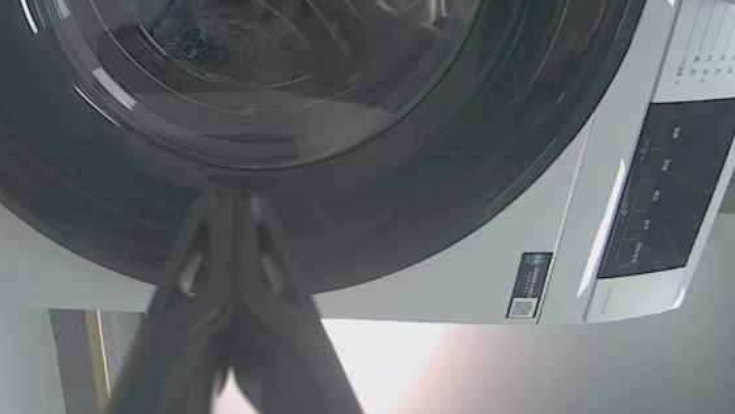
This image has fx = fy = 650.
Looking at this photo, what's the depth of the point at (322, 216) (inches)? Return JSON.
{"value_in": 18.7}

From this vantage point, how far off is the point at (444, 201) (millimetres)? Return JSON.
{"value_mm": 483}

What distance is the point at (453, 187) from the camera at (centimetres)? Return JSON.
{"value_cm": 48.2}

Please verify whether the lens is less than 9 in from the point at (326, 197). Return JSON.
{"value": false}

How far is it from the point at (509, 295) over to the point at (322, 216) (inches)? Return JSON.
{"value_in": 7.5}

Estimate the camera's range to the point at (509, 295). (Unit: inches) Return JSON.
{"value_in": 22.7}

